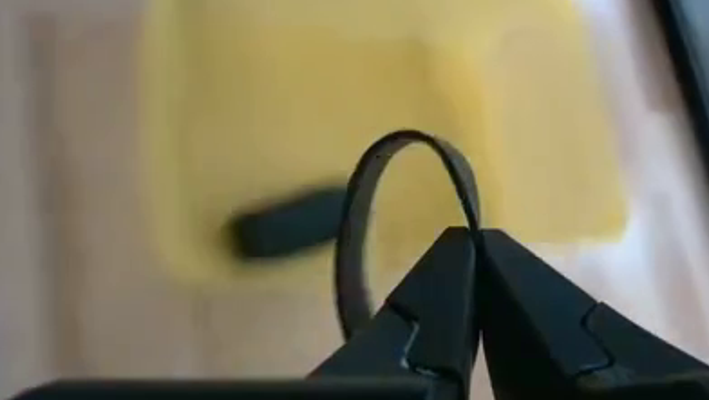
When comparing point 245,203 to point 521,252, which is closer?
point 521,252

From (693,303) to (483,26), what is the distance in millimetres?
223

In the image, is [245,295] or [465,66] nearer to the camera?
[245,295]

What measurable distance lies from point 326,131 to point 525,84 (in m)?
0.11

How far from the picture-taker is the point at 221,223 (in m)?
0.23

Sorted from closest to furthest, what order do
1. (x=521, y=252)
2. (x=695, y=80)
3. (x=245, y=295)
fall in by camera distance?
(x=521, y=252) < (x=245, y=295) < (x=695, y=80)

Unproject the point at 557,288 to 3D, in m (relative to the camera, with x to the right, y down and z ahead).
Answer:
(0.028, 0.012, 0.080)

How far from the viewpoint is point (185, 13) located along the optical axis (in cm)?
23.8

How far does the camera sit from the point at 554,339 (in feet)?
0.22

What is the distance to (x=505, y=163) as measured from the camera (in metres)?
0.30

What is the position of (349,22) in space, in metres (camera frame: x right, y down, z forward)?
(-0.002, -0.083, 0.274)

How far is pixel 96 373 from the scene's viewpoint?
0.20 m

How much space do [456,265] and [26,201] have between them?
0.16 meters

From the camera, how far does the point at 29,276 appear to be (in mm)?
195

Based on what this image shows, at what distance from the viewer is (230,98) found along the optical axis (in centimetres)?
23.9

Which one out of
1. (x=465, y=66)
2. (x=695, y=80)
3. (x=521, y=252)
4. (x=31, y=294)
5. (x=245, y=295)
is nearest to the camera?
(x=521, y=252)

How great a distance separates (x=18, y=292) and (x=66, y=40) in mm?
86

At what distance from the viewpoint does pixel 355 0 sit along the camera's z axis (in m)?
0.26

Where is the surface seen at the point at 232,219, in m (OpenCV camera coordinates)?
(-0.044, 0.007, 0.228)

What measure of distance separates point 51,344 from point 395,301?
153 millimetres

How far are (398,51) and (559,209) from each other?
10.8 centimetres

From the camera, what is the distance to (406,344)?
0.216 ft

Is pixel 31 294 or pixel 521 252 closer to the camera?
pixel 521 252
